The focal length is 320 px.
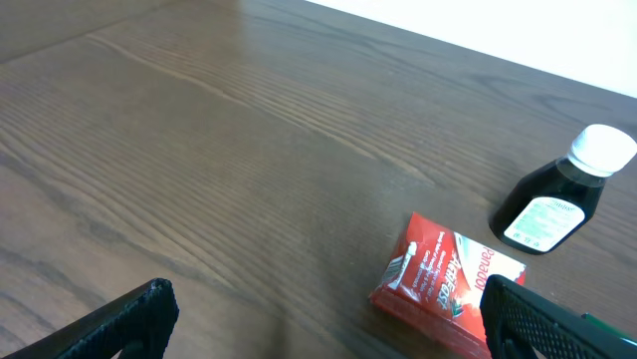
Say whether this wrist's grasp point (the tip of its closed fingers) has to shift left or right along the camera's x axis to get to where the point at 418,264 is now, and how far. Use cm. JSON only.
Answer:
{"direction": "right", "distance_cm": 6.6}

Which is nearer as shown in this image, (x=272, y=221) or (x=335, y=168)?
(x=272, y=221)

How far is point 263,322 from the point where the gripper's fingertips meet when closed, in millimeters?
139

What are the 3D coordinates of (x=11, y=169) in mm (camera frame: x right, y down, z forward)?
(-273, -10, 282)

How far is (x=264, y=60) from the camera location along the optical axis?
1.483 ft

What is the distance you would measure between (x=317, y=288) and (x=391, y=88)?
29.7 centimetres

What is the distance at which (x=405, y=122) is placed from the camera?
1.252 feet

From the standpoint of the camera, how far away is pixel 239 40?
48.6 centimetres

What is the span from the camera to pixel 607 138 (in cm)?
20.2

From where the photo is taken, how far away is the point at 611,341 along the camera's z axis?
0.193 ft

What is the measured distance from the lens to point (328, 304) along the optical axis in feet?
0.74

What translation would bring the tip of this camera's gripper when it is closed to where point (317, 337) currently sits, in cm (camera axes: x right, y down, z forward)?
(-0.2, 6.9, 11.5)

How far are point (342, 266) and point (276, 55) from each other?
0.34 meters

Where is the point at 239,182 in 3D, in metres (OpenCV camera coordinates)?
(-0.074, 0.002, 0.294)

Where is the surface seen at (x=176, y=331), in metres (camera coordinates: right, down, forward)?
(-0.092, 0.097, 0.205)

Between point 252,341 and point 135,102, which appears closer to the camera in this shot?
point 252,341

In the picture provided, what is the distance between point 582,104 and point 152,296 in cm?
56.7

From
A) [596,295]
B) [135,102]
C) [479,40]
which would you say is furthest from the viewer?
[479,40]

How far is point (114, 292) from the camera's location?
8.60 inches

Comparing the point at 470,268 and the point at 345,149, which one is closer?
the point at 470,268

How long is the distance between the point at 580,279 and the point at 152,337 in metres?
0.31

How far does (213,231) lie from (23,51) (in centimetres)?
39.5

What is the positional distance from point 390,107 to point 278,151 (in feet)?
0.53

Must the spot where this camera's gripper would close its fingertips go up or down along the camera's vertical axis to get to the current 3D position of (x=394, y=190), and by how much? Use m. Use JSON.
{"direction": "up", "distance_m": 0.024}

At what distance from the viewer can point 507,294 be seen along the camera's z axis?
8.3 centimetres

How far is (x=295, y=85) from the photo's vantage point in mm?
415

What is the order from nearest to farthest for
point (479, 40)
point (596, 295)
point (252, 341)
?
point (252, 341) < point (596, 295) < point (479, 40)
